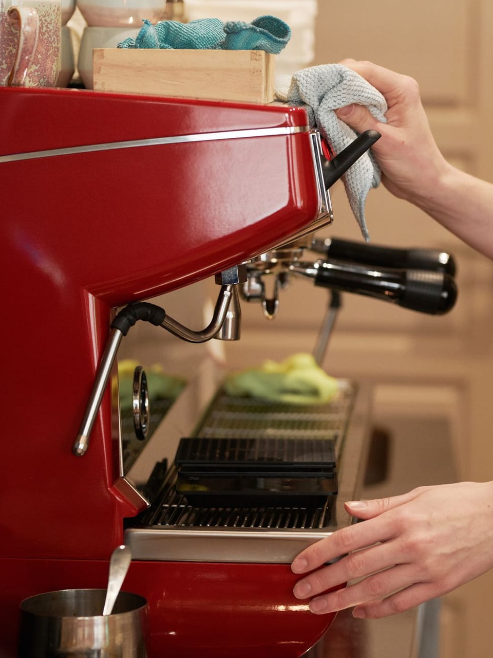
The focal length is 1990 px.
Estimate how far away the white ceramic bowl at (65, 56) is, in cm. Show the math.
Opposite edges: (68, 26), (62, 87)
Actual size across the line of sight ≈ 4.9 cm
Apparent size = √((68 - 62)² + (87 - 26)²) = 61 px
Distance from the camera = focal length · actual size / apparent size = 1990 · 4.9 / 61 = 159.9 cm
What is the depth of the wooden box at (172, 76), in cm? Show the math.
Opposite edges: (92, 75), (275, 78)
Actual size across the line of sight ≈ 13.7 cm
Apparent size = √((275 - 92)² + (78 - 75)²) = 183 px
Distance from the camera = focal length · actual size / apparent size = 1990 · 13.7 / 183 = 149.0 cm
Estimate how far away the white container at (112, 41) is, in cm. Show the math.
Opposite edges: (138, 28), (87, 88)
Actual size across the line of sight ≈ 6.3 cm
Apparent size = √((138 - 87)² + (88 - 28)²) = 79 px
Distance from the camera = focal length · actual size / apparent size = 1990 · 6.3 / 79 = 158.7 cm
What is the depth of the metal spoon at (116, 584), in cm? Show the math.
Opposite edges: (125, 545), (102, 615)
Actual size across the line of sight ≈ 5.4 cm
Apparent size = √((125 - 102)² + (615 - 545)²) = 74 px
Distance from the camera = focal length · actual size / apparent size = 1990 · 5.4 / 74 = 145.2 cm
